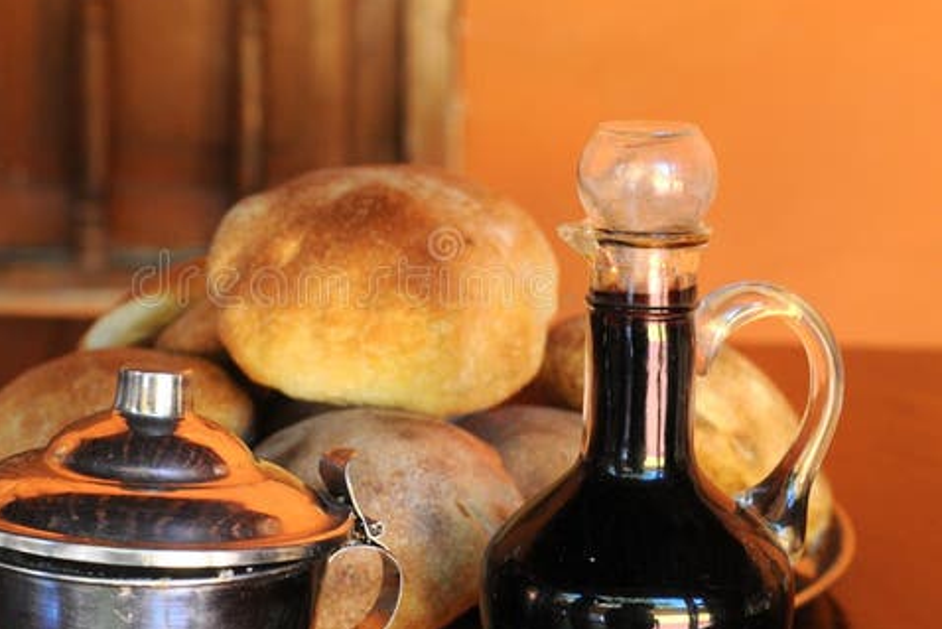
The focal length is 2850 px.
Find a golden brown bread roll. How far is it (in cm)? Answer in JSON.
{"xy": [54, 411], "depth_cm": 88.3}
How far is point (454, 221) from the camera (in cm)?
91.7
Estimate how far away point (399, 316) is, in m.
0.889
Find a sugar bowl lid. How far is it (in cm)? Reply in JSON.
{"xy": [140, 493], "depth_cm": 71.2}
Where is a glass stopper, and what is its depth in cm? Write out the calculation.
Location: (647, 178)
Edge pixels: (578, 174), (716, 182)
Size in the image = √((716 − 578)² + (182 − 174)²) = 138 px
Physical size ≈ 3.6 cm
Depth = focal length × physical size ÷ size in the image = 2850 × 3.6 ÷ 138 = 74.3 cm
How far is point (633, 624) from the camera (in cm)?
72.5
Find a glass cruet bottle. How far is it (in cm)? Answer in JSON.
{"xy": [649, 535], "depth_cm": 73.9}
